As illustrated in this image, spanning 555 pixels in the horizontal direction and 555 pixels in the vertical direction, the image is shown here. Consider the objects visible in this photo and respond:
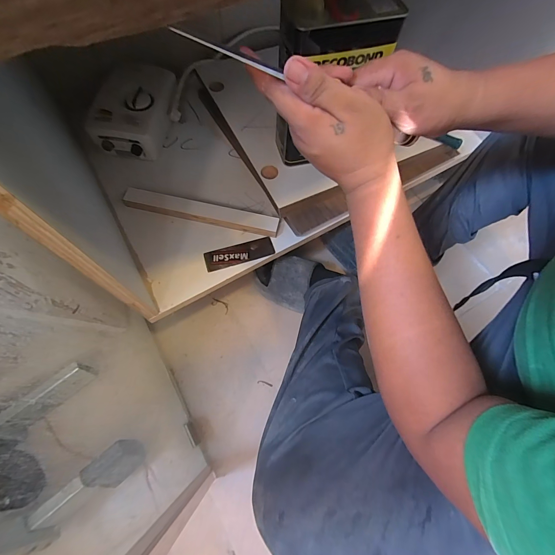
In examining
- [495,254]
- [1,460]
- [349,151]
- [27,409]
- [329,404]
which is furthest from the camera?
[495,254]

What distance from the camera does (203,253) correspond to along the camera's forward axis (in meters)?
0.567

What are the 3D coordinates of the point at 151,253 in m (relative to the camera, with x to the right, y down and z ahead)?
(-0.244, -0.047, 0.568)

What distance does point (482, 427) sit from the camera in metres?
0.200

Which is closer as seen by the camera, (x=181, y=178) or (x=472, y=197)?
(x=472, y=197)

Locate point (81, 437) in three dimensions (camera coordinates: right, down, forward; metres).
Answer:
(-0.386, 0.314, 0.575)

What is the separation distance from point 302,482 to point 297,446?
0.034 meters

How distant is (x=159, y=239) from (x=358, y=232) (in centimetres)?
43.8

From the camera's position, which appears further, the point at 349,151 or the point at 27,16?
the point at 349,151

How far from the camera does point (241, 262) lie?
22.08 inches

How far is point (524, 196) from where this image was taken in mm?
496

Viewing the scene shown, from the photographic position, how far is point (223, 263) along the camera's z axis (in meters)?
0.559

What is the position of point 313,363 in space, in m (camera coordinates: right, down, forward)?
(0.050, 0.119, 0.405)

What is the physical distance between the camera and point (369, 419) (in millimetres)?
307

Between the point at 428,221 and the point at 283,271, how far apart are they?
0.306 metres

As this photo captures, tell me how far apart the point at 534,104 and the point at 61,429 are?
33.49 inches

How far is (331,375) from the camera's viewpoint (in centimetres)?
37.9

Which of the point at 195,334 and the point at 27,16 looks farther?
the point at 195,334

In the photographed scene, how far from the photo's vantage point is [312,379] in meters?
0.377

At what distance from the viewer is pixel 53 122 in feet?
1.825

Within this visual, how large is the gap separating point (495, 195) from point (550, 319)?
1.059ft

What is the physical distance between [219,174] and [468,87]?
49.4 centimetres

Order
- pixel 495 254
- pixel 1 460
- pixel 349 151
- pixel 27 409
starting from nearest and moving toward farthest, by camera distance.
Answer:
pixel 349 151
pixel 1 460
pixel 27 409
pixel 495 254
